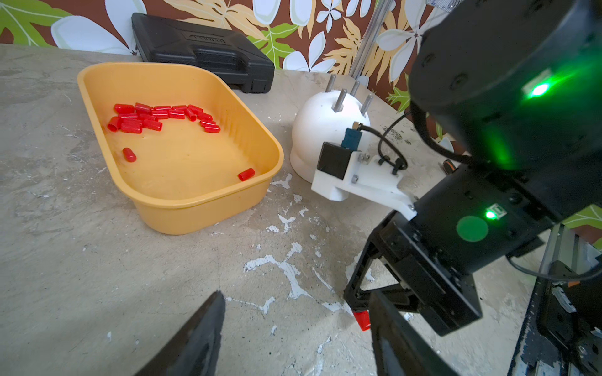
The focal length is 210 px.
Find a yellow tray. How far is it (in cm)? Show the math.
Location: (182, 185)
Endpoints: (106, 163), (247, 107)
Size in pixels = √((247 − 106)² + (163 − 107)²) = 152 px
Real size ≈ 17.0 cm
Depth = focal length × real size ÷ size in pixels = 210 × 17.0 ÷ 152 = 23.5 cm
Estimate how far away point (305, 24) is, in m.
0.629
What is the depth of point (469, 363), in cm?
22.3
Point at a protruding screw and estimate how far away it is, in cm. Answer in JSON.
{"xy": [337, 107], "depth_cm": 26.9}
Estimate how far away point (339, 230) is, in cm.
28.7
